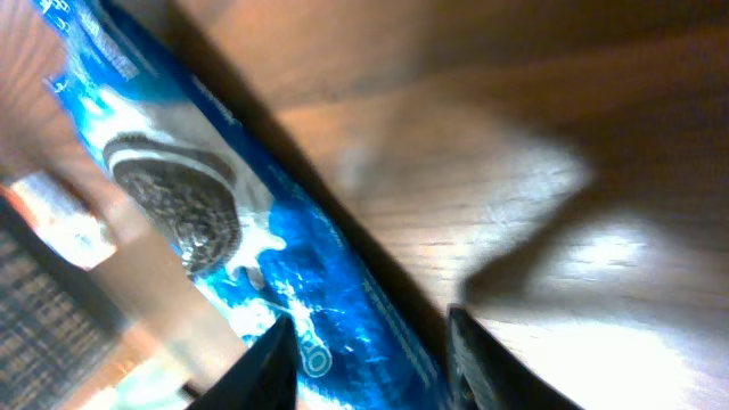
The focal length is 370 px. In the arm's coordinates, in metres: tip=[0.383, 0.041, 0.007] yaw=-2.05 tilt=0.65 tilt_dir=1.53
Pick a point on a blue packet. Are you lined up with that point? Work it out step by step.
Blue packet: at (271, 263)
Where the gripper would land, going straight down: (362, 335)
Gap right in the image ≈ -0.025 m
Gap up in the image ≈ 0.016 m
Image right, in the arm's axes = (cos(yaw), sin(yaw)) = (cos(-2.05), sin(-2.05)) = (-0.461, -0.887)
Image up, in the arm's axes = (-sin(yaw), cos(yaw)) = (0.887, -0.461)
Move = gap right * image right + gap up * image up = -0.025 * (-0.461, -0.887) + 0.016 * (0.887, -0.461) = (0.026, 0.015) m
Target = tip + move = (0.383, 0.041) + (0.026, 0.015) = (0.409, 0.056) m
Length of the move = sqrt(0.026^2 + 0.015^2) = 0.030 m
Lined up (within 0.02 m)? 0.030 >= 0.02, so no
